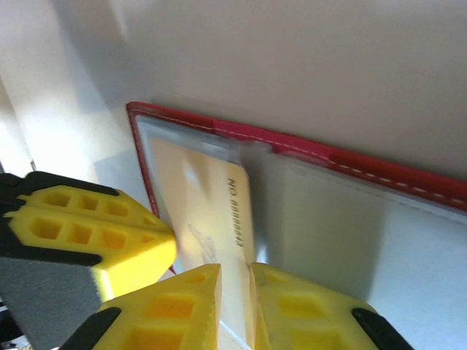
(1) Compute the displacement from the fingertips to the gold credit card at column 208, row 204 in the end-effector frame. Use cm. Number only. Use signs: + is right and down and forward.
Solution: [-1.0, -1.5, 2.1]
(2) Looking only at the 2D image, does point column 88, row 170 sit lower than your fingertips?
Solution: no
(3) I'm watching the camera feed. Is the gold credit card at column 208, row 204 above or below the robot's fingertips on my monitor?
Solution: above
